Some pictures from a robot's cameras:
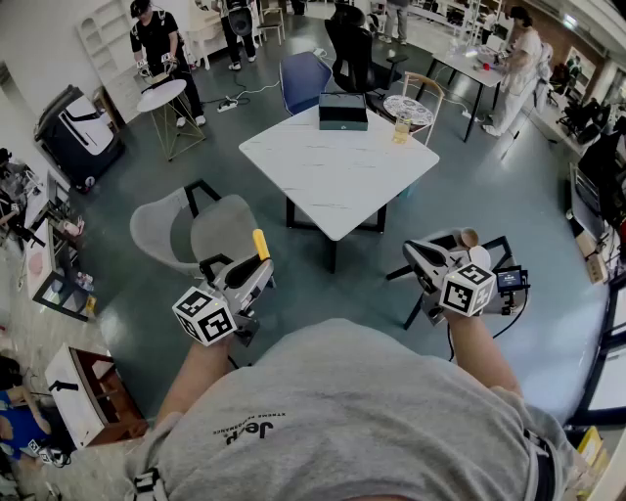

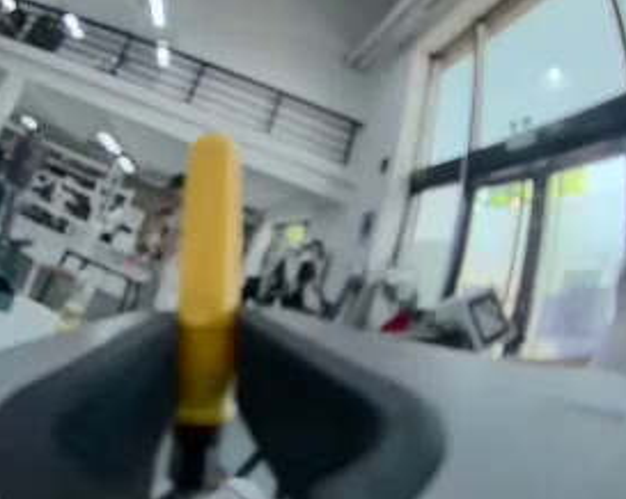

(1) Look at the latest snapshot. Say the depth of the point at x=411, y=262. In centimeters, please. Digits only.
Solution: 382
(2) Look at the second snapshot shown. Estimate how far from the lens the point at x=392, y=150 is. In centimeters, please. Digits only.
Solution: 404
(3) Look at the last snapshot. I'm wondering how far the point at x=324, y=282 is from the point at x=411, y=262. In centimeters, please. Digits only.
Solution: 135
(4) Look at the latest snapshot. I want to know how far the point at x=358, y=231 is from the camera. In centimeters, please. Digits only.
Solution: 435
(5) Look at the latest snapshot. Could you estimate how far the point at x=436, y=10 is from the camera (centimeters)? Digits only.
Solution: 357
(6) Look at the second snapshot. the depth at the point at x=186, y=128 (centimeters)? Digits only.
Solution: 409
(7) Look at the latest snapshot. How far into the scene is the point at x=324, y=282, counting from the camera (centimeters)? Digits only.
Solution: 482
